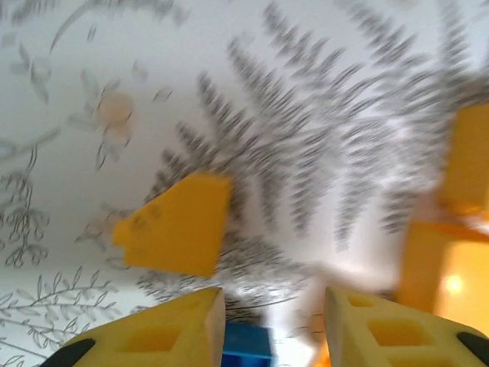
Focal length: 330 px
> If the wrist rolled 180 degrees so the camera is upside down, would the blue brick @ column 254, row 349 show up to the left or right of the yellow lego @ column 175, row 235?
left
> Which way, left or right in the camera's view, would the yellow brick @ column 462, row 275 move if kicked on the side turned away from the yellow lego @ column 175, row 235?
left
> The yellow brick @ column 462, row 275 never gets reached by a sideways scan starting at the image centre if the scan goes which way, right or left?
left
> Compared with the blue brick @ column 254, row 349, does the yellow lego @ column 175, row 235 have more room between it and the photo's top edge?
no
